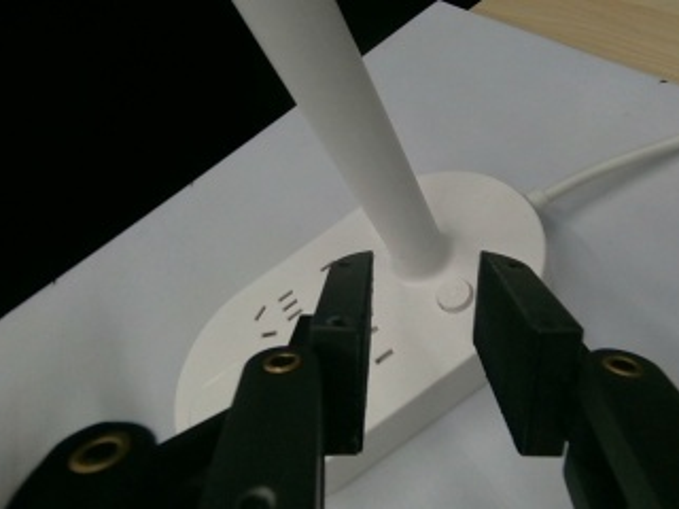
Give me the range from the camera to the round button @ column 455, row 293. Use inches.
7.1
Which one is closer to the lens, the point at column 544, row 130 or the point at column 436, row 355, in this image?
point at column 436, row 355
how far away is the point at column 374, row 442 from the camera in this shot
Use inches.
6.9
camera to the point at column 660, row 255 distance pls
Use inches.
7.1
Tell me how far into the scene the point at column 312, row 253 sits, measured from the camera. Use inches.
9.0
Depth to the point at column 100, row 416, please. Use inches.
10.8
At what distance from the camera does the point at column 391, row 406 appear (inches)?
6.6
